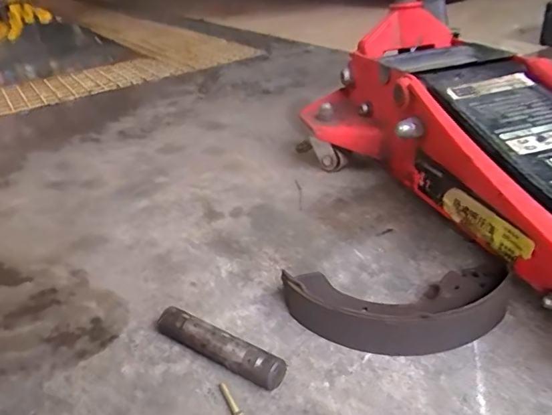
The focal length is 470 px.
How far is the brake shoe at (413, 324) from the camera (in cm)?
41.3
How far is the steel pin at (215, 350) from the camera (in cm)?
40.2
